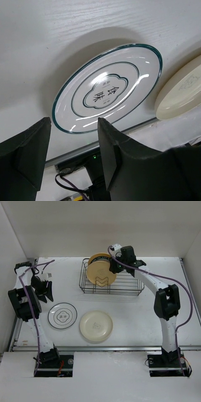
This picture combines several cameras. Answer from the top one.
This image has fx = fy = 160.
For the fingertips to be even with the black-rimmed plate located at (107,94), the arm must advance 9.2 centimetres.
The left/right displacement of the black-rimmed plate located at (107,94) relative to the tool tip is 5.1 centimetres right.
